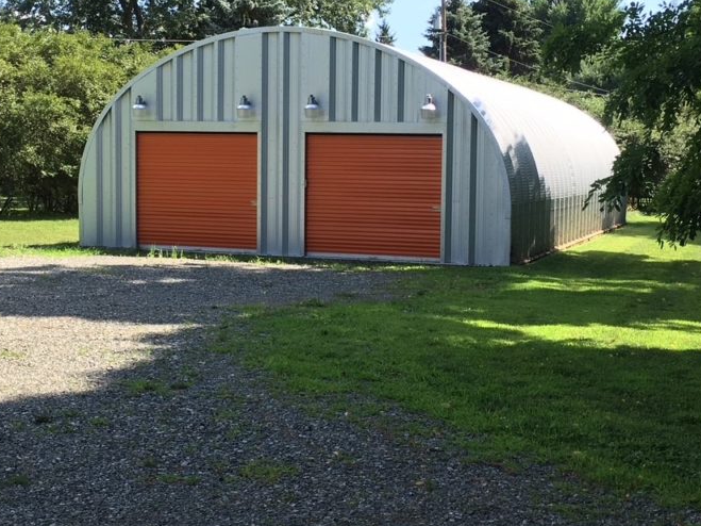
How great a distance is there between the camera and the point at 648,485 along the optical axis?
5217mm

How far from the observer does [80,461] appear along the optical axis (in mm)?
5377

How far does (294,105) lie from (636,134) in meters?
19.5

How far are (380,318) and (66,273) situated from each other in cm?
593

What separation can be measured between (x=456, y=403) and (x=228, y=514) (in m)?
2.55

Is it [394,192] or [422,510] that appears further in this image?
[394,192]

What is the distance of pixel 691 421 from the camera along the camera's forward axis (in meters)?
6.58

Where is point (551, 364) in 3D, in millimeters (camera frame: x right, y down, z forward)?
(1670, 844, 8235)

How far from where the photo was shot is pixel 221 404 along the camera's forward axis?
21.8ft

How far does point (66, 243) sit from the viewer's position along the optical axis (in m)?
19.4

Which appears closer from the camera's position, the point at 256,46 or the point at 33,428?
the point at 33,428

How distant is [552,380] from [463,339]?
5.78 feet

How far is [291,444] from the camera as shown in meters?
5.77

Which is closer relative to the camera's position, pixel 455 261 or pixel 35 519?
pixel 35 519

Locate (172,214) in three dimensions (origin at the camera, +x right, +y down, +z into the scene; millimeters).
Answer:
(-3314, -903, 18233)

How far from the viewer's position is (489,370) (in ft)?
26.0

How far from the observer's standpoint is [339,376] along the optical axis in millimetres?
7513

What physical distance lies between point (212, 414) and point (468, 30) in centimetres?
4631

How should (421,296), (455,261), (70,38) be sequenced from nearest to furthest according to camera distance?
(421,296), (455,261), (70,38)

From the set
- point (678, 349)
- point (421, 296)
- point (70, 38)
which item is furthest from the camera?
point (70, 38)

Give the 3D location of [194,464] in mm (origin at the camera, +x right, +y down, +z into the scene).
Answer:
(-857, 1104, 5382)

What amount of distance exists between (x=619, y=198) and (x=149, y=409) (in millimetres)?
4037

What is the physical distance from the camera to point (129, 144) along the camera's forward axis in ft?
60.4
